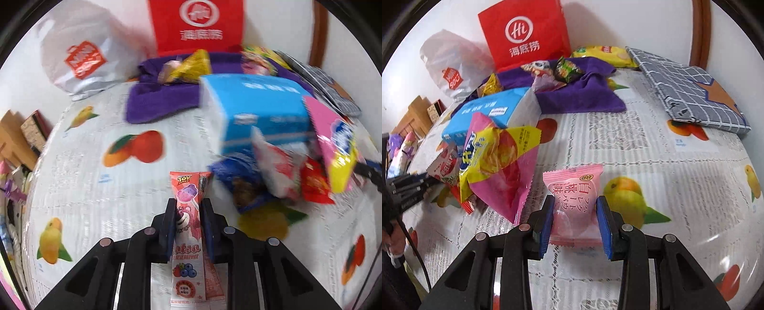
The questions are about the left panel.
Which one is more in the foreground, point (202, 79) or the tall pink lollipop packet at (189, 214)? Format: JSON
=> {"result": "tall pink lollipop packet at (189, 214)"}
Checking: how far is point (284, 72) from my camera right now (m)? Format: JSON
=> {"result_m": 0.244}
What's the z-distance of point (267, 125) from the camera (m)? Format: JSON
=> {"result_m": 0.122}
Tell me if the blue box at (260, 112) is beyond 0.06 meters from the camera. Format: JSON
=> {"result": true}
